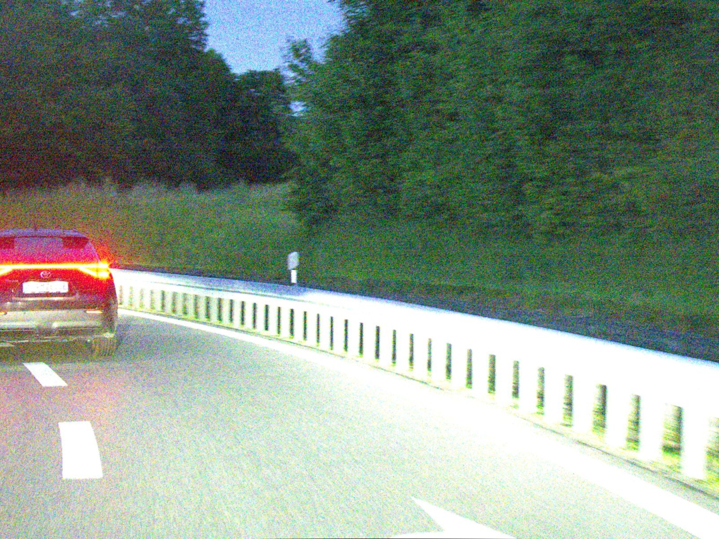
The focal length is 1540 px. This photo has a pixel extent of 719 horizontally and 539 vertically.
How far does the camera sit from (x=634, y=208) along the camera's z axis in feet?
61.9

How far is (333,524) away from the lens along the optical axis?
27.2ft

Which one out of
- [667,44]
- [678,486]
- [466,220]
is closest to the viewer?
[678,486]

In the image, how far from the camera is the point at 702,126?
16913 millimetres

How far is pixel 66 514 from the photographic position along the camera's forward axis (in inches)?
341

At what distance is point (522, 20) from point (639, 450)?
12.5 meters

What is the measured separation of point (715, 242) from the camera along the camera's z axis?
16.3 meters

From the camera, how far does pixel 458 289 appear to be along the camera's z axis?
66.0 ft

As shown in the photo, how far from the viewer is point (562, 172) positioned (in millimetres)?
20492

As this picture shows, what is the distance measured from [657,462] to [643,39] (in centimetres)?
924

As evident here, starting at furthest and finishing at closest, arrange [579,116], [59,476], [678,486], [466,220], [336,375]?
[466,220], [579,116], [336,375], [59,476], [678,486]

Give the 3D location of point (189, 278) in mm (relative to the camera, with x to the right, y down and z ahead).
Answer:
(-2962, 159, 26946)

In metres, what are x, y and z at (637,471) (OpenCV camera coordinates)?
(1.77, 1.28, 9.80)

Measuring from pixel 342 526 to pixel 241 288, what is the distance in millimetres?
16070

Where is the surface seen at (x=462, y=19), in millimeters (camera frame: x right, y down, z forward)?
(1606, -3871, 23928)

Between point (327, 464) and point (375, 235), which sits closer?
point (327, 464)

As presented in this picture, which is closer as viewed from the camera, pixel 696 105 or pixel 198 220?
pixel 696 105

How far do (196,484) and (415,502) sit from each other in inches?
58.2

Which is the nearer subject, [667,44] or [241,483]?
[241,483]

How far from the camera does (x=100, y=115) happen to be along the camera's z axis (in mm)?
60692

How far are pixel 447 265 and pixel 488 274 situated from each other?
3.67 ft

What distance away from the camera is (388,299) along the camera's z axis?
66.3 feet

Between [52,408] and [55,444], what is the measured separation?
7.19ft
